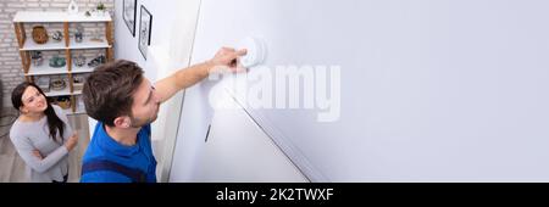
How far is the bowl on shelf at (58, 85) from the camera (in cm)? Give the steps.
Edge pixels: (49, 84), (66, 84)
Actual span ≈ 23.3 cm
Apparent span = 66 - 49 = 17 px
Focal length ≈ 370 px
Depth = focal length × actual span / apparent span = 370 × 23.3 / 17 = 507.1 cm
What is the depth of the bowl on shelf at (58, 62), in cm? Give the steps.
Edge pixels: (48, 61), (66, 61)
Actual span ≈ 22.1 cm
Apparent span = 66 - 48 = 18 px
Depth = focal length × actual span / apparent span = 370 × 22.1 / 18 = 454.3 cm
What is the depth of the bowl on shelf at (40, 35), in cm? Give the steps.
Edge pixels: (40, 25), (40, 44)
Actual span ≈ 23.0 cm
Apparent span = 44 - 25 = 19 px
Depth = focal length × actual span / apparent span = 370 × 23.0 / 19 = 447.9 cm
